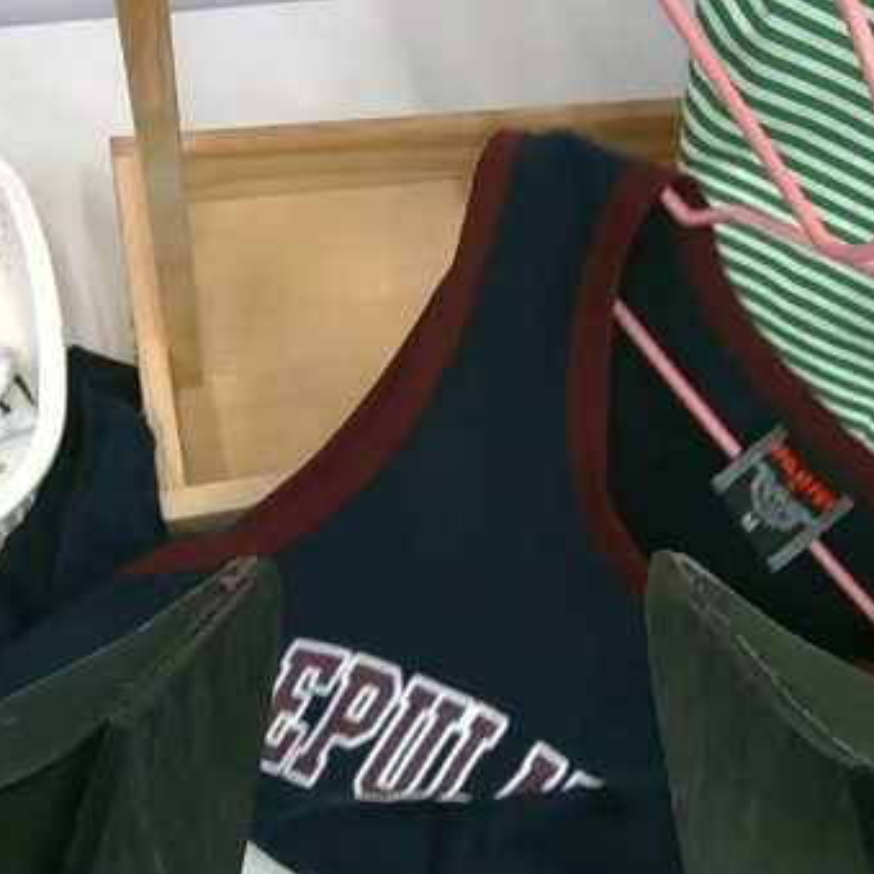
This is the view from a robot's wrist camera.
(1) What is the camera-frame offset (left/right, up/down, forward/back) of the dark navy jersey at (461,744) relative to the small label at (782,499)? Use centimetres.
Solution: left: 11.6; down: 10.4; forward: 5.5
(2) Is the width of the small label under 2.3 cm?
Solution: No.
